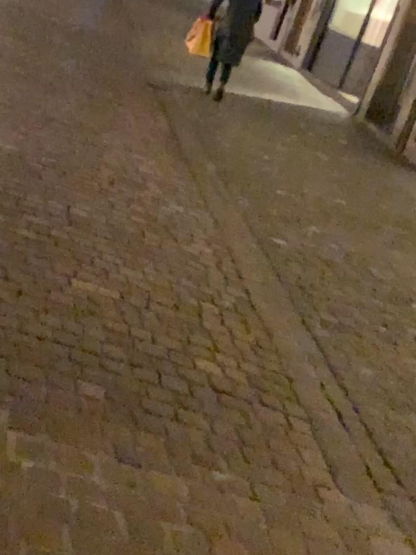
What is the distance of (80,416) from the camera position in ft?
9.14

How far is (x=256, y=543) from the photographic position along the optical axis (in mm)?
2497

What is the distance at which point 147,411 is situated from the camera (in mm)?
2992

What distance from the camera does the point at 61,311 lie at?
11.4 feet

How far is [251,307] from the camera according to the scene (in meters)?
4.35

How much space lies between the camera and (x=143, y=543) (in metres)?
2.30

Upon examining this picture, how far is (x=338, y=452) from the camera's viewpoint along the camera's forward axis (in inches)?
128

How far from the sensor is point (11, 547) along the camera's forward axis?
6.84 feet
